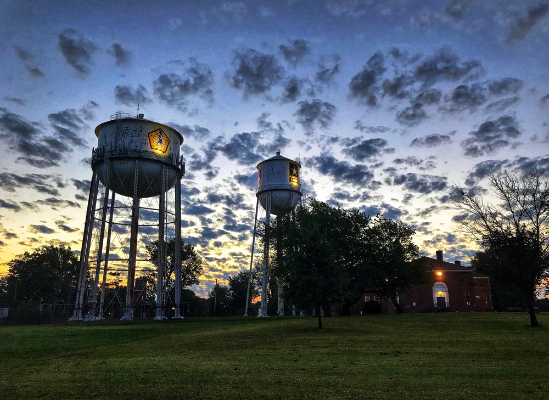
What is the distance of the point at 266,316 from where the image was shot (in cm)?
4841

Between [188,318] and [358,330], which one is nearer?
[358,330]

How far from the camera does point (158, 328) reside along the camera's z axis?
89.8 feet

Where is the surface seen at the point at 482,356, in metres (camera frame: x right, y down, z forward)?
(5.88, 4.43, 11.62)

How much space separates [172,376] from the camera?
359 inches

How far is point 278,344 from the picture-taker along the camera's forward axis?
15.6 metres

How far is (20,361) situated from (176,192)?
1188 inches

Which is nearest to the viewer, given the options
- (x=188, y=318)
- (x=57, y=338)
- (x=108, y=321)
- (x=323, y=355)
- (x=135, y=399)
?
(x=135, y=399)

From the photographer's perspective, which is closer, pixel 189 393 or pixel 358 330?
pixel 189 393

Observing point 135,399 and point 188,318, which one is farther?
point 188,318

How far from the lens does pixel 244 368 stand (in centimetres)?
1008

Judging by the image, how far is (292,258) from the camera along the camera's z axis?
74.8 feet

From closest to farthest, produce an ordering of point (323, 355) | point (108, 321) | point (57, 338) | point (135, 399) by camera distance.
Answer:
point (135, 399)
point (323, 355)
point (57, 338)
point (108, 321)

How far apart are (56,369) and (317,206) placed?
36.9 meters

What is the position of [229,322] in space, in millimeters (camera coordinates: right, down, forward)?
(-4139, 11188, 37594)

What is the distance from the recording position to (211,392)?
7.50m

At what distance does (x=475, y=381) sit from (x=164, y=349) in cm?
1045

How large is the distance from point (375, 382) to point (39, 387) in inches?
263

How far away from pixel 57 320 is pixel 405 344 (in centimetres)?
4106

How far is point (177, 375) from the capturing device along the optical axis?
9.20 m

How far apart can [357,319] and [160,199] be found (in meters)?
21.3

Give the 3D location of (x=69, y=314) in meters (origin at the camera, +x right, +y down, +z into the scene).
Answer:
(-25.58, 14.24, 51.31)

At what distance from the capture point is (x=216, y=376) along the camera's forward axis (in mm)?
9047
